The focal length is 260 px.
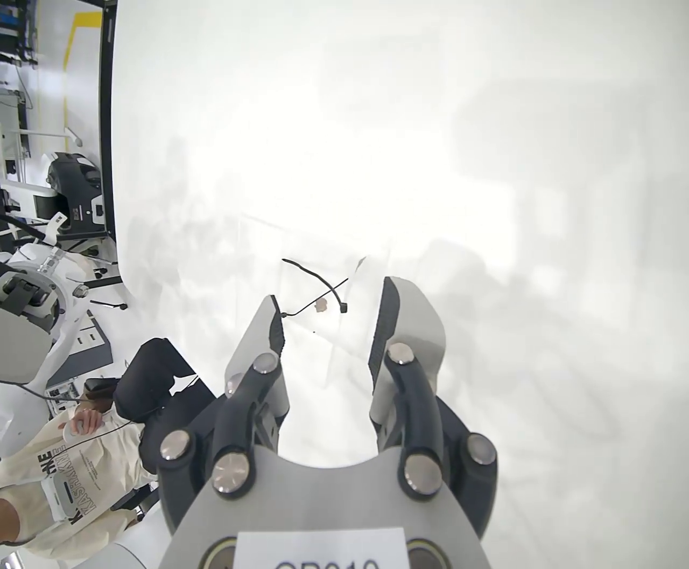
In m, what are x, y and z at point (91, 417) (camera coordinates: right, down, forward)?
(-0.859, 0.496, 0.881)

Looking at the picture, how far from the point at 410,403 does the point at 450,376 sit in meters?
0.10

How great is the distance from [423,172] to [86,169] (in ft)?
9.51

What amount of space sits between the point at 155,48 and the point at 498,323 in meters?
0.40

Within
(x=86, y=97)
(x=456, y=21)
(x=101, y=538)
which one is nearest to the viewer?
(x=456, y=21)

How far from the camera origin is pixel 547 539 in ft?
0.46

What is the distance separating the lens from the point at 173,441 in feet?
0.22

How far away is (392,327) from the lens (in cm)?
9.1

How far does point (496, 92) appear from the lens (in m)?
0.11

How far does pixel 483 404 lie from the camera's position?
148 millimetres

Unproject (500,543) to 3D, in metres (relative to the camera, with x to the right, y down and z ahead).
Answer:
(0.117, 0.183, 0.160)

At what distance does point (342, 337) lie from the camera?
19.9 cm

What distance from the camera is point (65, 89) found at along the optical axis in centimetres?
215.9

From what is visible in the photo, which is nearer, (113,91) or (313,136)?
(313,136)

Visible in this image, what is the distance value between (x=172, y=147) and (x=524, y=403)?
14.69 inches

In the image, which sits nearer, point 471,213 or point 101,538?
point 471,213

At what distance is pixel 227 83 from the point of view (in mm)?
207
